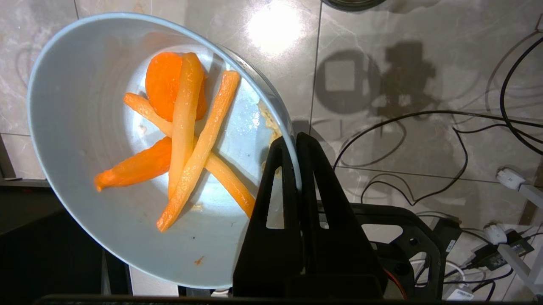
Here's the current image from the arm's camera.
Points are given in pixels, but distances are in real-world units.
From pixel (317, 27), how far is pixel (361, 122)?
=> 242mm
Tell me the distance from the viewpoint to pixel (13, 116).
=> 825mm
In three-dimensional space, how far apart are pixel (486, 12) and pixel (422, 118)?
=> 235mm
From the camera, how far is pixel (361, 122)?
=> 666mm
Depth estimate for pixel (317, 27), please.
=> 605mm
